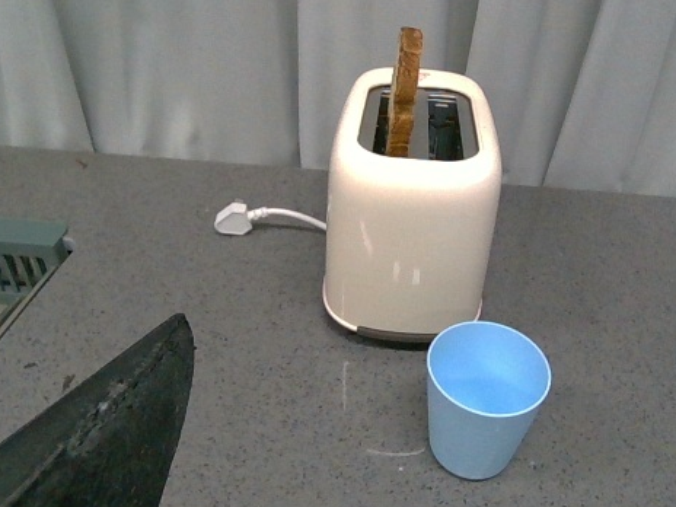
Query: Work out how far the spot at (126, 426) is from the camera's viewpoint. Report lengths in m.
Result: Approximately 0.080 m.
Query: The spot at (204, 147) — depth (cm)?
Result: Approximately 75.5 cm.
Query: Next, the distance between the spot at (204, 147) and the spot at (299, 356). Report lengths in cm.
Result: Approximately 37.9 cm.
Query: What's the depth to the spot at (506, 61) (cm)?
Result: Approximately 61.9 cm.
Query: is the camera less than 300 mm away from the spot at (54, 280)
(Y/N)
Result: N.
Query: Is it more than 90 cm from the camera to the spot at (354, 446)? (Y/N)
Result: N.
